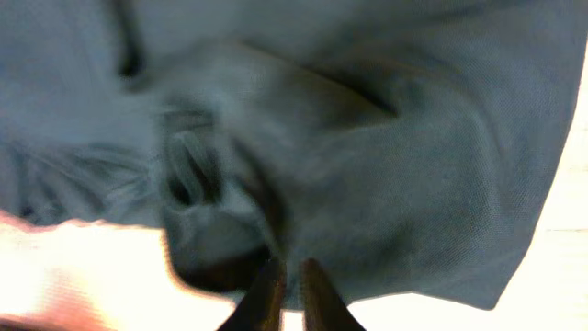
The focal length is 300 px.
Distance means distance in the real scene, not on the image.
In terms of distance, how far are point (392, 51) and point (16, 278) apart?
0.434m

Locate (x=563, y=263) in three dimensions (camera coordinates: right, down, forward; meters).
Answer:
(0.165, 0.060, 0.179)

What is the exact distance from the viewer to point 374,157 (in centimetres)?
16.2

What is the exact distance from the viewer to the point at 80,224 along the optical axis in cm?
27.0

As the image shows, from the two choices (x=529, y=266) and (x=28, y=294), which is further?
(x=28, y=294)

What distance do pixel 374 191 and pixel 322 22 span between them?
0.096 m

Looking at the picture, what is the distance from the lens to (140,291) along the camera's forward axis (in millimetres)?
281

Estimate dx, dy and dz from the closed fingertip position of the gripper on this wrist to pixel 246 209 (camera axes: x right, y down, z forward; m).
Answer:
(-0.026, -0.009, 0.079)

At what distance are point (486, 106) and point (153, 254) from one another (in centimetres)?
26.8

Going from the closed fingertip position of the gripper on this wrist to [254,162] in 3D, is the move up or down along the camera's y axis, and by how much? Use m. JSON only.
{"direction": "up", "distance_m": 0.036}

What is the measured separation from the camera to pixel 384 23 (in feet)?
0.500

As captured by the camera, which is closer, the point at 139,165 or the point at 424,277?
the point at 424,277

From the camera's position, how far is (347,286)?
177mm

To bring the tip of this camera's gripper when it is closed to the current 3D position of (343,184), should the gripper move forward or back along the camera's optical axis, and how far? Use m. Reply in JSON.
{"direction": "forward", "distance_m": 0.077}

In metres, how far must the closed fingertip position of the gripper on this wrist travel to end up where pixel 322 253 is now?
0.089

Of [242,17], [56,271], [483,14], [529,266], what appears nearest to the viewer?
[483,14]

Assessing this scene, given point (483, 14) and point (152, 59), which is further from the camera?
point (152, 59)

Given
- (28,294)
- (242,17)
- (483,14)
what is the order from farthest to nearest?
(28,294) > (242,17) > (483,14)

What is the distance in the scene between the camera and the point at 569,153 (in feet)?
0.520

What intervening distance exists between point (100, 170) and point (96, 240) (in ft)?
0.332

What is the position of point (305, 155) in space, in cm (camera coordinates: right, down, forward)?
(0.8, -0.5, 16.7)

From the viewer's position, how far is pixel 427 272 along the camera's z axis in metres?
0.163

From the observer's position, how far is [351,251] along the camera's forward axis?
17.6 cm

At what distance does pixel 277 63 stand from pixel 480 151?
0.114 m

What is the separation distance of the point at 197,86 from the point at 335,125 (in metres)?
0.077

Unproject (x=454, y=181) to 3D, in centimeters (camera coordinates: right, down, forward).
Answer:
(8.6, 0.9, 15.7)

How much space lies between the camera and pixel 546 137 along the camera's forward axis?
15.2 centimetres
